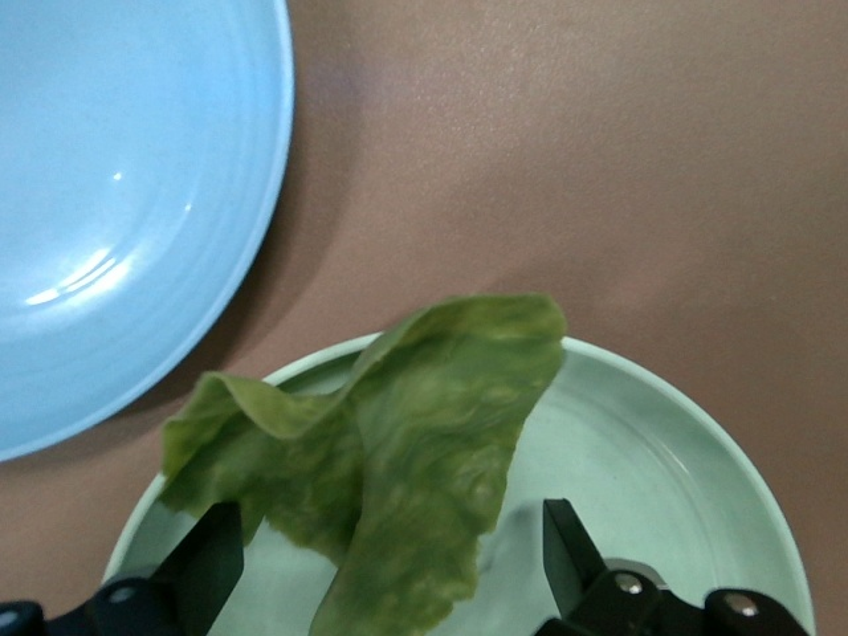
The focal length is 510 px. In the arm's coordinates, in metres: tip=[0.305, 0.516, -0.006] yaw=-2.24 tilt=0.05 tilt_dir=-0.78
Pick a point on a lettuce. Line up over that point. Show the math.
Lettuce: at (384, 451)
Where the gripper would land: (393, 506)
Gap right in the picture ≈ 0.000 m
Gap up in the picture ≈ 0.029 m
Picture right, in the arm's axes = (cos(yaw), sin(yaw)) = (cos(-2.24), sin(-2.24)) = (-0.620, -0.784)
Picture up, in the arm's axes = (-sin(yaw), cos(yaw)) = (0.784, -0.620)
Move = gap right × picture right + gap up × picture up = 0.000 × (-0.620, -0.784) + 0.029 × (0.784, -0.620) = (0.023, -0.018) m
Goal = tip + move = (0.305, 0.516) + (0.023, -0.018) = (0.328, 0.498) m
Distance to move = √(0.023² + (-0.018)²) = 0.029 m
Lined up before moving (within 0.02 m)? 0.029 ≥ 0.02, so no
